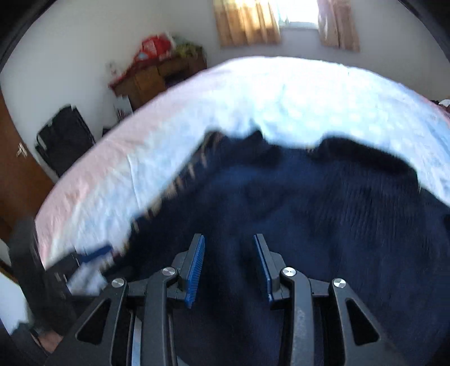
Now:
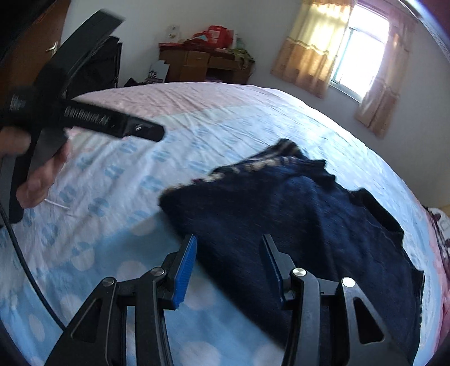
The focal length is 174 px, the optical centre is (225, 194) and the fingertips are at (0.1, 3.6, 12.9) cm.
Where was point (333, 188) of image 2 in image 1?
[281, 160]
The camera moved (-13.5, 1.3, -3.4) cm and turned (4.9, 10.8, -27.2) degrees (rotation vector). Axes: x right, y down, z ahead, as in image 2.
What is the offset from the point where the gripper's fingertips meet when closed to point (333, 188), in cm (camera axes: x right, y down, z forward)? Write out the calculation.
Same point in image 1: (281, 160)
Lens distortion: too large to triangulate
Depth by eye: about 23.9 cm
Right of the camera: about 17.2 cm
Down from the camera: about -1.0 cm
Offset = (right, down, depth) - fingertips = (17.2, -1.0, 23.9) - (0.1, 3.6, 12.9) = (17.1, -4.6, 11.0) cm
Is that point where the fingertips would close? no
